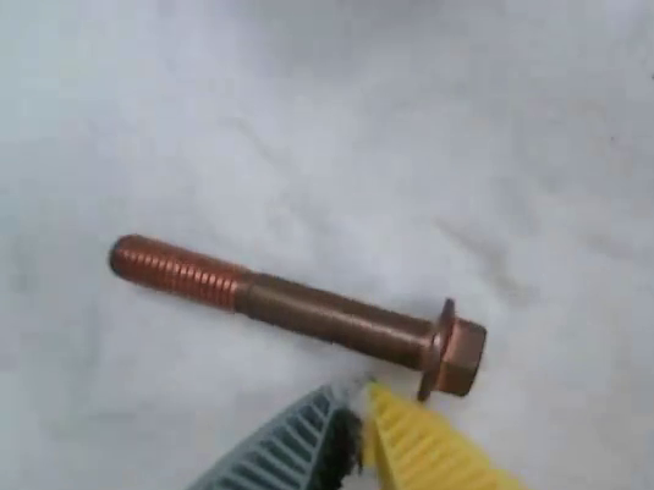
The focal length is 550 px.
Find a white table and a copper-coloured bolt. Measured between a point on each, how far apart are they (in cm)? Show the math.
White table: at (611, 148), depth ≈ 10.8 cm
Copper-coloured bolt: at (304, 314), depth ≈ 11.1 cm
Difference in the image plane ≈ 6.9 cm
Depth difference = 11.1 - 10.8 = 0.3 cm
Straight-line distance = √(difference in the image plane² + depth difference²) = √(6.9² + 0.3²) = 6.9 cm
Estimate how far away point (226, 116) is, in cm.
11.3
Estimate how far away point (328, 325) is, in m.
0.111
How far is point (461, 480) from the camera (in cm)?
9.6
